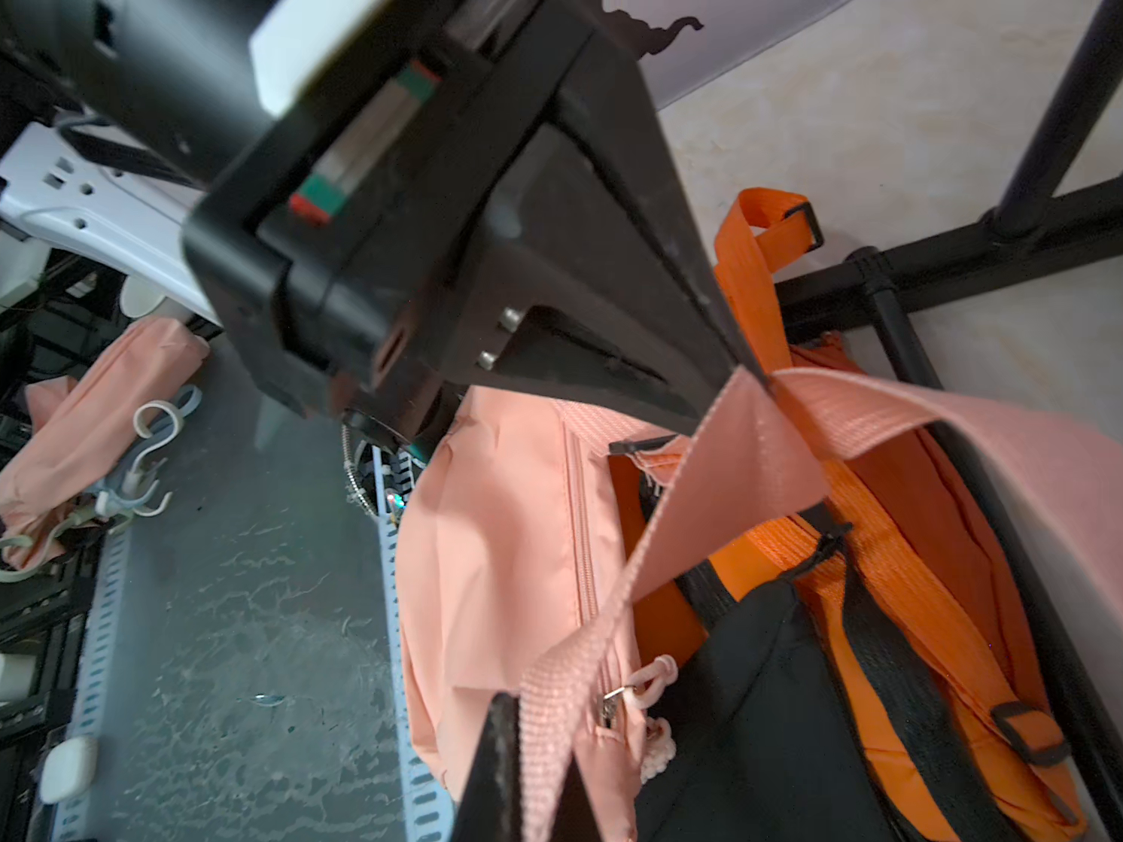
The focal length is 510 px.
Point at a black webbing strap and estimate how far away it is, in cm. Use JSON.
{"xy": [896, 672], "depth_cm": 24.5}
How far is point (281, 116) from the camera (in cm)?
7.4
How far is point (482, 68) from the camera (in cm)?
8.4
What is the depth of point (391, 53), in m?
0.08
